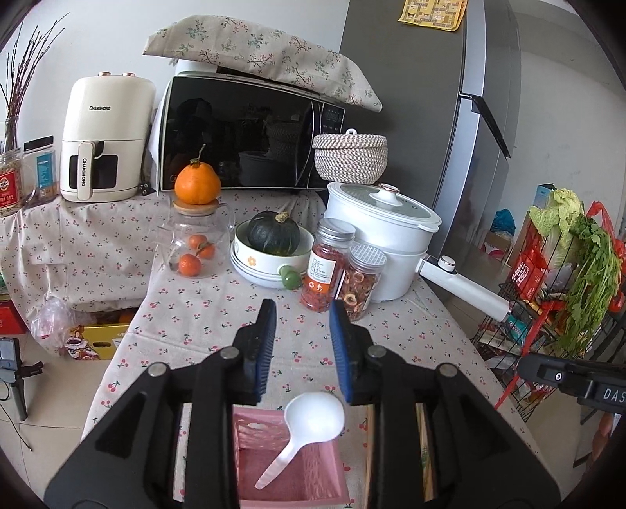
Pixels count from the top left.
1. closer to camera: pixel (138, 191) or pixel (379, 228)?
pixel (379, 228)
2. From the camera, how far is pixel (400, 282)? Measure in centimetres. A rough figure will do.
41 centimetres
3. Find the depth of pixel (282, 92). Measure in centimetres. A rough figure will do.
46 centimetres
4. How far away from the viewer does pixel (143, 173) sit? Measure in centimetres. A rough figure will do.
47 centimetres
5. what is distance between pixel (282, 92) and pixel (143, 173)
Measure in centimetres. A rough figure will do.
38 centimetres
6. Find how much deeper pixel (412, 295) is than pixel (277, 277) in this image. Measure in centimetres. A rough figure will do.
9 centimetres
